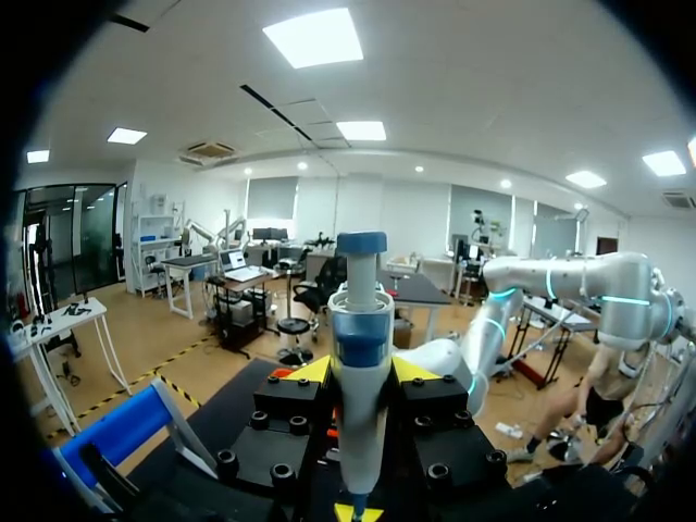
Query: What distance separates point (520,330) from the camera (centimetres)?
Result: About 203 centimetres from the camera.
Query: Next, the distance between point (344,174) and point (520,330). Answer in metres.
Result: I get 4.66 metres.
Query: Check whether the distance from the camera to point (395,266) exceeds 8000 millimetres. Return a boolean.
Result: false
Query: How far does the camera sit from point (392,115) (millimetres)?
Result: Approximately 2199 millimetres.
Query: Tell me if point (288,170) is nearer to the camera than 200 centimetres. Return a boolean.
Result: false
